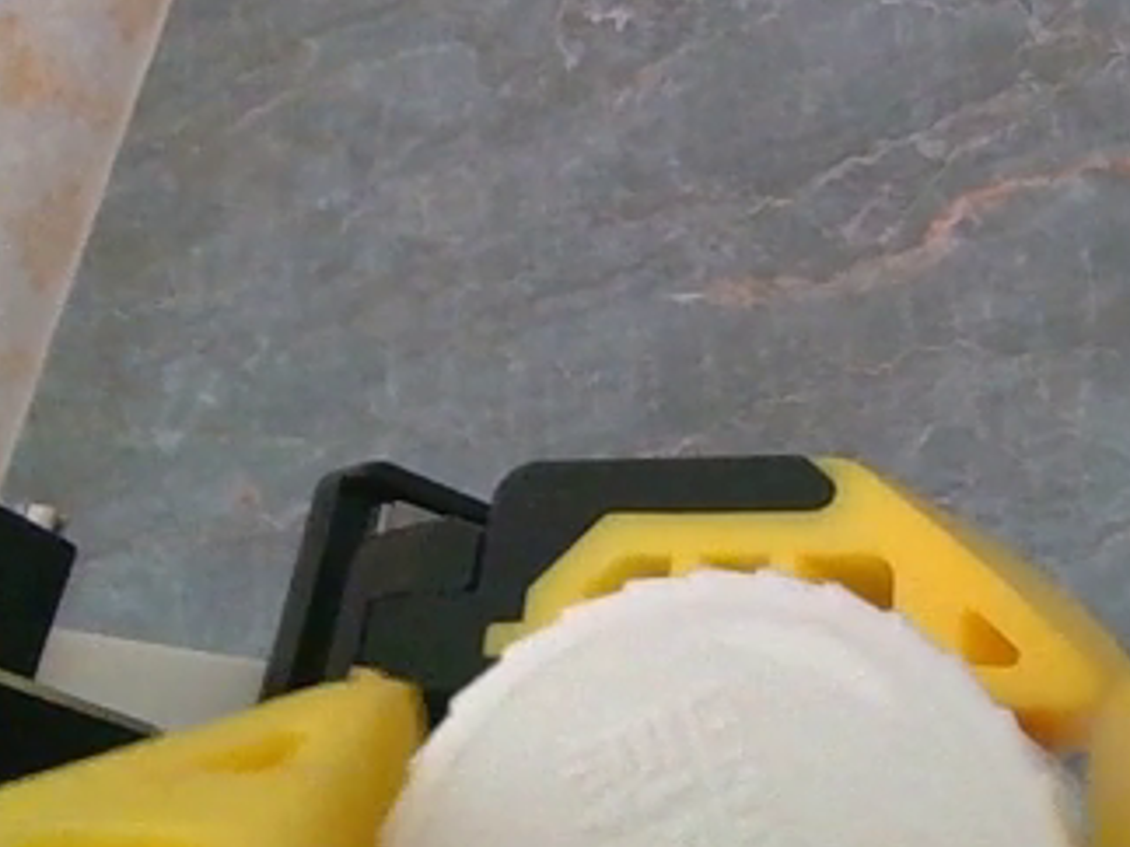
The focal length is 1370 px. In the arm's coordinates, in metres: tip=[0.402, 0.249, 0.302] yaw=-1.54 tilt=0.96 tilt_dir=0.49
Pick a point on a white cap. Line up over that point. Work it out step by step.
White cap: at (732, 834)
Going straight down, the gripper lands at: (757, 744)
Offset right in the image ~ 0.009 m
Offset up in the image ~ -0.005 m
Image right, in the arm's axes = (cos(yaw), sin(yaw)) = (cos(-1.54), sin(-1.54)) = (0.031, -1.000)
Image up, in the arm's axes = (-sin(yaw), cos(yaw)) = (1.000, 0.031)
Move = offset right * image right + offset up * image up = 0.009 * (0.031, -1.000) + (-0.005) * (1.000, 0.031) = (-0.005, -0.009) m
Target = tip + move = (0.402, 0.249) + (-0.005, -0.009) = (0.397, 0.240) m
Length of the move = sqrt((-0.005)**2 + (-0.009)**2) = 0.010 m
Lined up already (within 0.02 m)? 0.010 < 0.02, so yes
